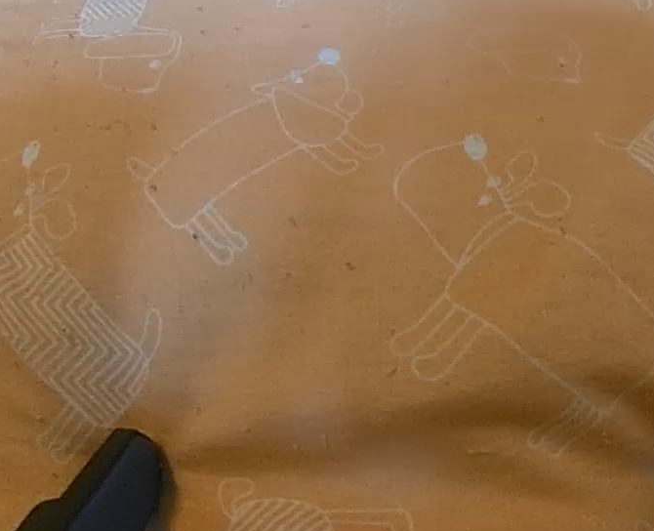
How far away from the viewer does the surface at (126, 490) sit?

Its depth is about 9.4 cm.

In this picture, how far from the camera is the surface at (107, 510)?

Maybe 8.7 cm.

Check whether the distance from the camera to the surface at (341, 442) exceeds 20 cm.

No

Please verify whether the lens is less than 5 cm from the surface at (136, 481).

No

